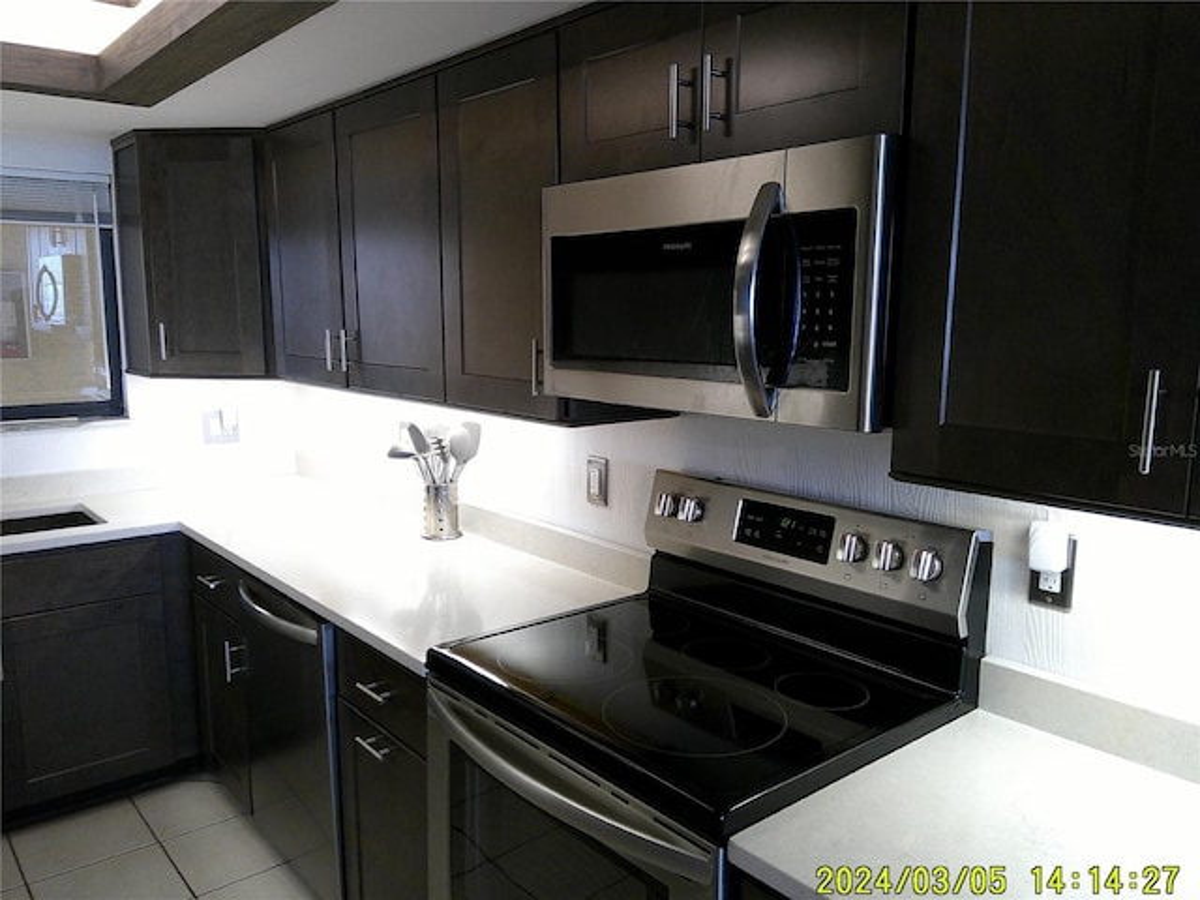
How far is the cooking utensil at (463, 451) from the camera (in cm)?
244.7
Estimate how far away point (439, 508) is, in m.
2.529
